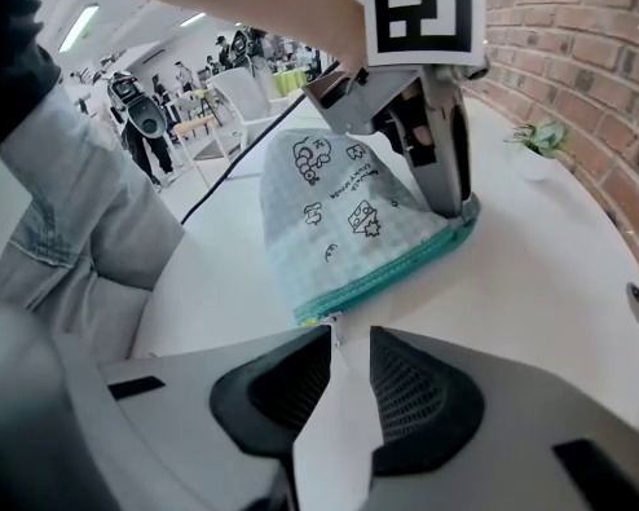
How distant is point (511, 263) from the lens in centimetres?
12.4

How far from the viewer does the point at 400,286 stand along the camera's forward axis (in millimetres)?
140

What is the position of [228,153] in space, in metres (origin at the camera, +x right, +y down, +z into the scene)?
(-0.590, -0.619, 1.093)

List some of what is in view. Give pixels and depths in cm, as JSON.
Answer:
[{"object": "pale checked pouch", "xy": [340, 206], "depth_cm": 16.1}]

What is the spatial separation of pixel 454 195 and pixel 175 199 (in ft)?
6.502

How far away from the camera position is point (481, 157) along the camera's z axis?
0.215 m

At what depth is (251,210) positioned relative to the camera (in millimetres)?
226

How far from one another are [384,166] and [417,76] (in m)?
0.105

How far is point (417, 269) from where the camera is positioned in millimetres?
144

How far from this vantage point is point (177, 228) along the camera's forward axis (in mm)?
233

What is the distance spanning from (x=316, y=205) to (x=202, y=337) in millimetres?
148

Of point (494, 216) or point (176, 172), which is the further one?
point (176, 172)

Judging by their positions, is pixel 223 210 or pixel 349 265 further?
pixel 223 210

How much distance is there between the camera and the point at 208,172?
4.090 ft

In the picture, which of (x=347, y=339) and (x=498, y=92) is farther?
(x=498, y=92)

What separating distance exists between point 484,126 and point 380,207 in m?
0.417

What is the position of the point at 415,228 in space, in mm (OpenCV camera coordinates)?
(73, -20, 135)

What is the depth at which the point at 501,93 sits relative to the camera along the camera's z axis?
29.0cm
